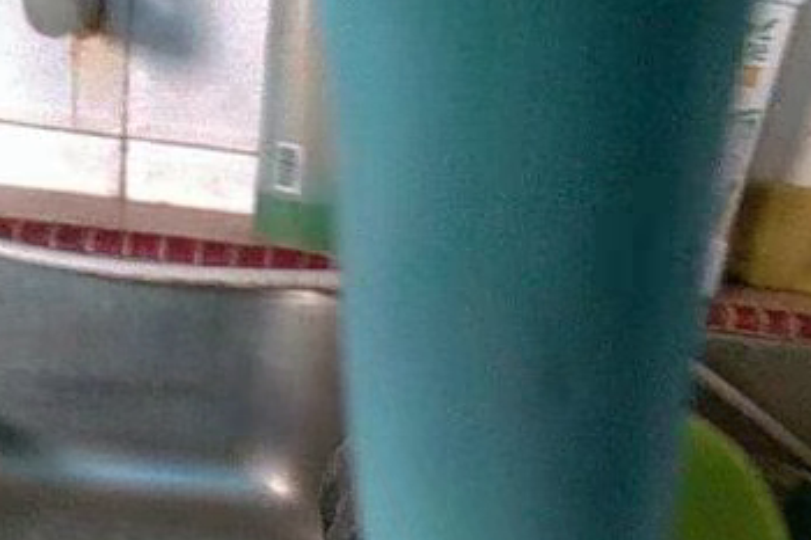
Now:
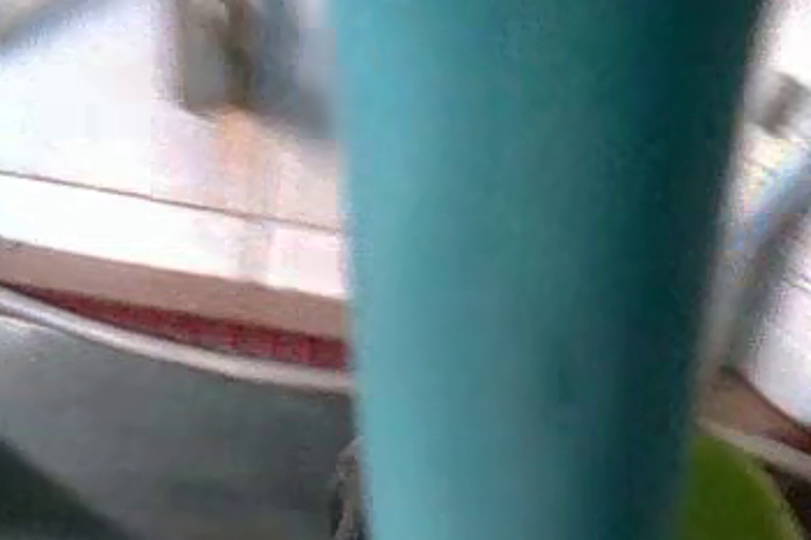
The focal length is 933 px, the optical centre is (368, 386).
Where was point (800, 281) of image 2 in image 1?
hidden
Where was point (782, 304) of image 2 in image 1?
hidden
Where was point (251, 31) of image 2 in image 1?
out of view
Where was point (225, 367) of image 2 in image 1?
[101, 268]
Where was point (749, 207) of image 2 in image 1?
hidden
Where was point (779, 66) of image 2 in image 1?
out of view
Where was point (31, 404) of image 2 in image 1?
out of view
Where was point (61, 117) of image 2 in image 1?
out of view
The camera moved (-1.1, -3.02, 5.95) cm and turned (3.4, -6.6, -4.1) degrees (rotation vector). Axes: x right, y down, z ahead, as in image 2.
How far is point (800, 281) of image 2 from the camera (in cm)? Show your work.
Match in image 1: hidden, so can't triangulate
Depth by eye ≈ 45.8 cm
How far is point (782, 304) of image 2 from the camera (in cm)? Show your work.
Match in image 1: hidden, so can't triangulate
Depth by eye ≈ 46.7 cm
